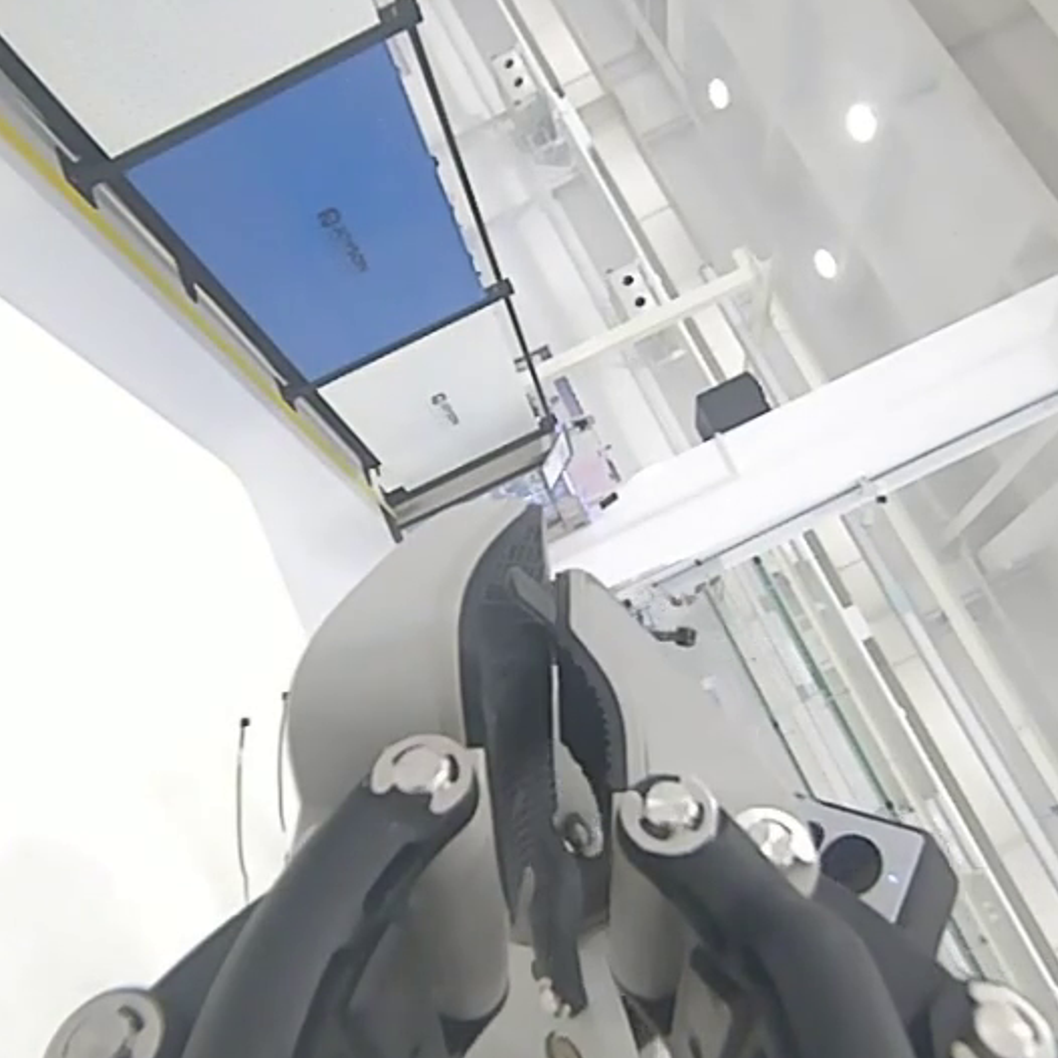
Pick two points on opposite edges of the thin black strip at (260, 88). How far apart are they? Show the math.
True size ≈ 83.8 cm
Endpoints: (73, 181), (417, 11)
Size in pixels = √((417 - 73)² + (181 - 11)²) = 384 px
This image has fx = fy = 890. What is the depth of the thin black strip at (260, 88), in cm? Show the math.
Distance from the camera = focal length · true size / size in pixels = 890 · 83.8 / 384 = 194.2 cm
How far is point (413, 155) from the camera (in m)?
2.180
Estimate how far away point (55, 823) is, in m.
0.357
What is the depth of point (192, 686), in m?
0.519
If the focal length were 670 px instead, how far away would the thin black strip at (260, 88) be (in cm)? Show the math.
Distance from the camera = focal length · true size / size in pixels = 670 · 83.8 / 384 = 146.2 cm
